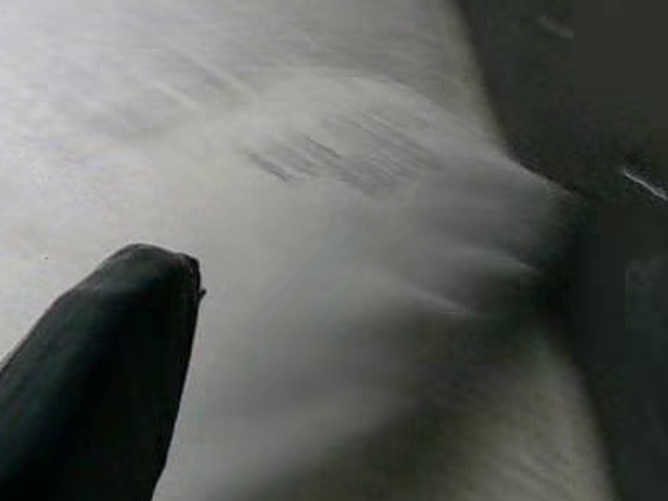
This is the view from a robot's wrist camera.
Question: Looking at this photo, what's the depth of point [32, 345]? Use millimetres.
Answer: roughly 70mm

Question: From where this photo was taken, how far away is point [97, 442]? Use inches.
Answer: roughly 2.7in

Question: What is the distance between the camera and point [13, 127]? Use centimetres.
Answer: roughly 75.9cm

